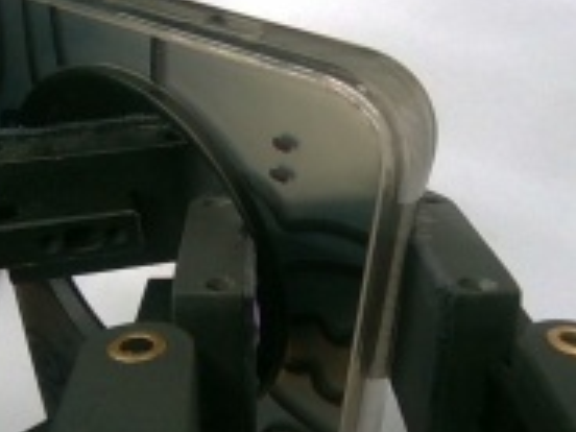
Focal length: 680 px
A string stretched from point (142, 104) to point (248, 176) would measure 0.02 metres.
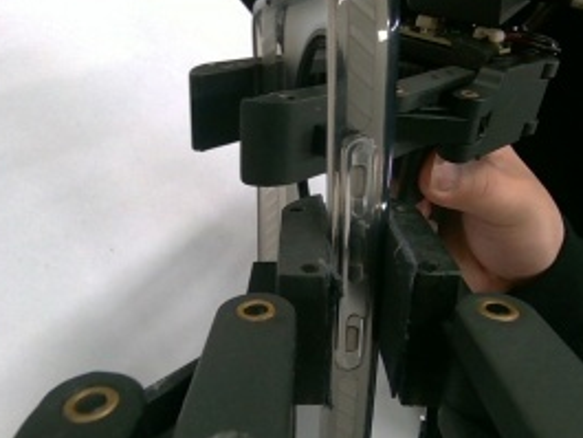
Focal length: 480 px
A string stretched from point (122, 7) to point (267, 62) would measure 0.24 metres.
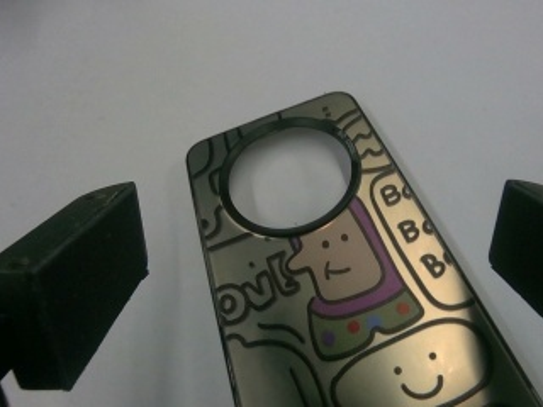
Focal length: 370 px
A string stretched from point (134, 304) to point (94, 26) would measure 0.21 metres.
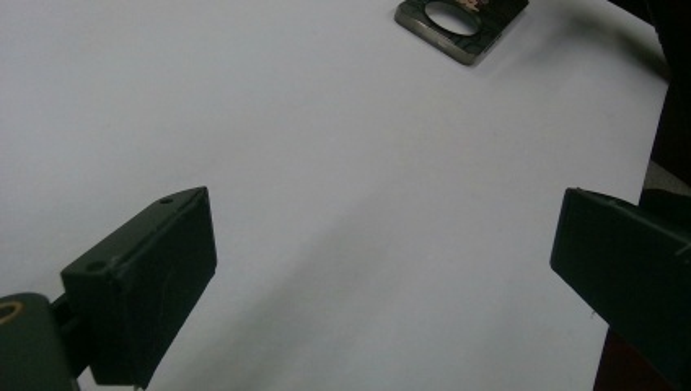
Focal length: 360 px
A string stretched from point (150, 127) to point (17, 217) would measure 0.07 metres.
